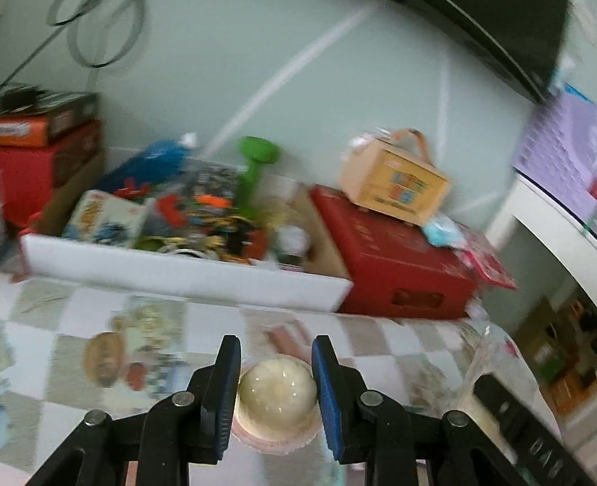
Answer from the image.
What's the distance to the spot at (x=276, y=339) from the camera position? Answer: 29.0 centimetres
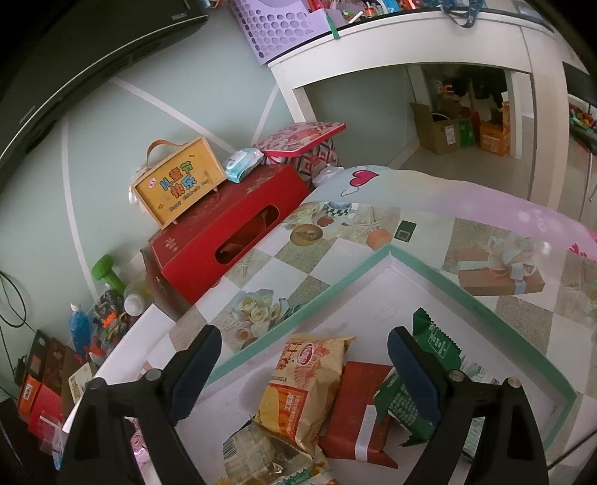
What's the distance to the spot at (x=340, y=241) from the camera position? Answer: 28.0 centimetres
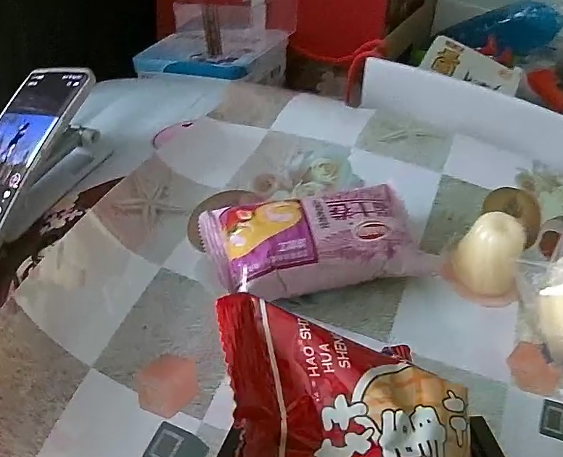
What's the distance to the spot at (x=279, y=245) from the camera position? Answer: 19.6 centimetres
